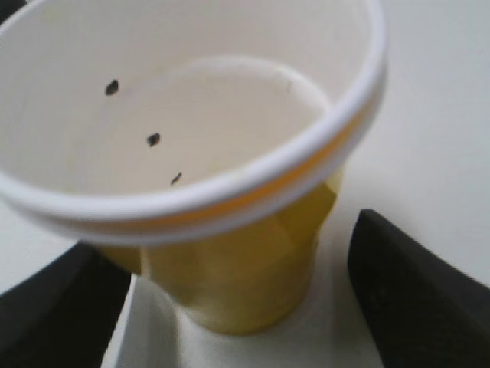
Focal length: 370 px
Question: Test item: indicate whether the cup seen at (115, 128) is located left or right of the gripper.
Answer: left

